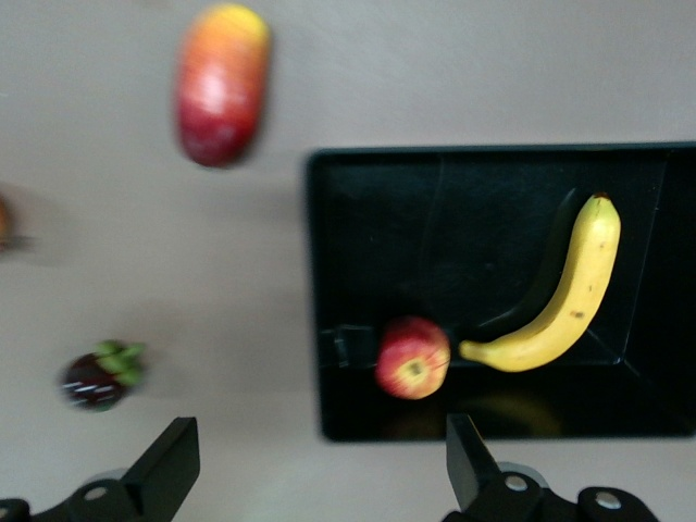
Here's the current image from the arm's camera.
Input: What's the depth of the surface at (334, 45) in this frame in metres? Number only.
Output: 0.340
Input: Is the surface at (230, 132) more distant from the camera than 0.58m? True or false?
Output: false
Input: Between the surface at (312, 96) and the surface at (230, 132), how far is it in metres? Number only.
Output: 0.080
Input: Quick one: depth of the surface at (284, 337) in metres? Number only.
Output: 0.433
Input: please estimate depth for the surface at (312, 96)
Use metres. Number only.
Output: 0.353
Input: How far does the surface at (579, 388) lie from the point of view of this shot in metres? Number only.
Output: 0.403
